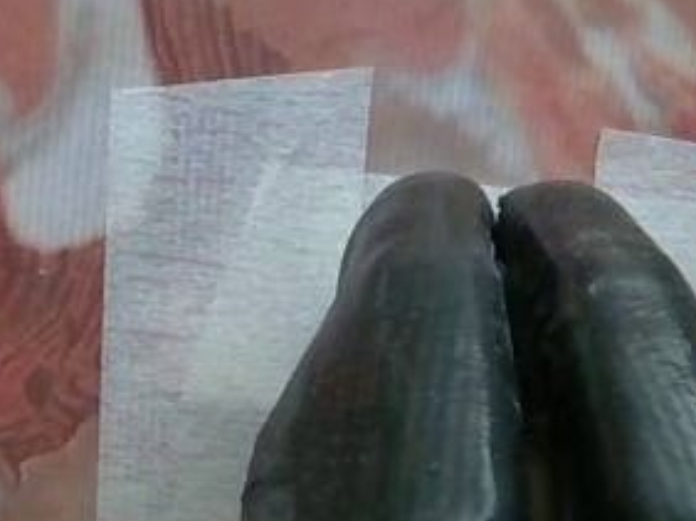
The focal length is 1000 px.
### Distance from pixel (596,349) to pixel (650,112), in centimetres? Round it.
8 cm

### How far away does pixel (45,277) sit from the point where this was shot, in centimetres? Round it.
13 cm

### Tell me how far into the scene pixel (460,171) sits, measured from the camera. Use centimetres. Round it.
14 cm

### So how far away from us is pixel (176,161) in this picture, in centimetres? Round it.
13 cm

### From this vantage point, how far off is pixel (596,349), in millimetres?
68 mm

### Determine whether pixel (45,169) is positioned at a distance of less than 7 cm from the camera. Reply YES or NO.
NO

